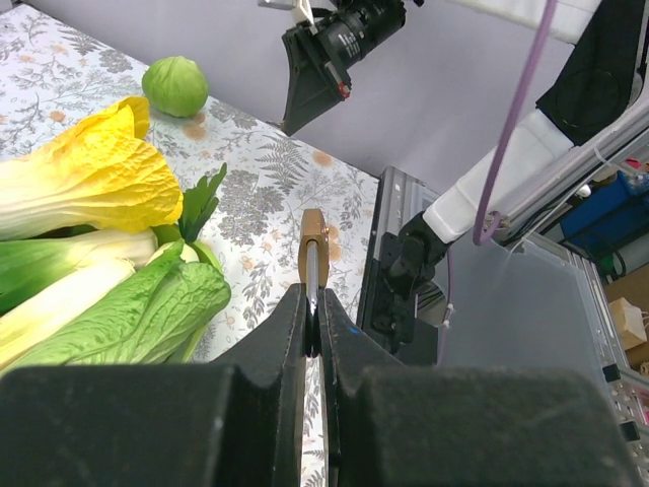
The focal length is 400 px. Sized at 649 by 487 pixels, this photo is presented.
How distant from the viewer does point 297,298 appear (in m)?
0.13

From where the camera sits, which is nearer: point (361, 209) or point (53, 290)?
point (53, 290)

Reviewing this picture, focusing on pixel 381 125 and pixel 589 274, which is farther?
pixel 589 274

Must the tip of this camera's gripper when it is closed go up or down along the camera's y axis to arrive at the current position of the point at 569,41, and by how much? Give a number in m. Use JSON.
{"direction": "up", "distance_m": 0.204}

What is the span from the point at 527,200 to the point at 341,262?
44.6 cm

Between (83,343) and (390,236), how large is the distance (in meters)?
0.52

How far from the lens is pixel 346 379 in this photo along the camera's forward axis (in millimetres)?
66

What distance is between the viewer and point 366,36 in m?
0.48

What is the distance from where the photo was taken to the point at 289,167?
0.71m

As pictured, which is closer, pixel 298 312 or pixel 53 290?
pixel 298 312

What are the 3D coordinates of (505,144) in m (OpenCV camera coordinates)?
(0.206, -0.112, 0.430)

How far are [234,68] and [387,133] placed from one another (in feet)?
1.03

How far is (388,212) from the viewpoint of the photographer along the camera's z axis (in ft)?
2.46

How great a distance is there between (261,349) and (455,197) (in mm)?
463

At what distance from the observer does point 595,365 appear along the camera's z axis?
743 millimetres

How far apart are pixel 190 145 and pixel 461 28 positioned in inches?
18.48

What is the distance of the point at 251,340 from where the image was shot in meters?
0.09

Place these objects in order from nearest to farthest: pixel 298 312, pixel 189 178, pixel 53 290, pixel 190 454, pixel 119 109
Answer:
pixel 190 454 < pixel 298 312 < pixel 53 290 < pixel 119 109 < pixel 189 178

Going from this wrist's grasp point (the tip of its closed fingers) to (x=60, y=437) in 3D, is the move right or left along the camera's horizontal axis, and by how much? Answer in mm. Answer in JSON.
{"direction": "left", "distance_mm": 18}

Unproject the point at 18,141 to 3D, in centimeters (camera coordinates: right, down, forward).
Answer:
(-39.6, -14.0, 52.2)

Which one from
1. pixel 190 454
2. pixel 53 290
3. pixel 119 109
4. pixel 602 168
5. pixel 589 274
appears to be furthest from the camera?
pixel 589 274

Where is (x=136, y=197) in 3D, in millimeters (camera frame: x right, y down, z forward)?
(-168, -47, 370)

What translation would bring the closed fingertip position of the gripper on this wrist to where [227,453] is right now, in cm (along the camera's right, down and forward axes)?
(-0.7, 0.2, -11.0)

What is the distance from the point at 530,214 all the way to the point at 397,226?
0.30 metres

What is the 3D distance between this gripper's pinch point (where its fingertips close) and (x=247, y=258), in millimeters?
426

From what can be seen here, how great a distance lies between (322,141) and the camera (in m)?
0.82

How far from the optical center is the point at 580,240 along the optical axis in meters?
2.44
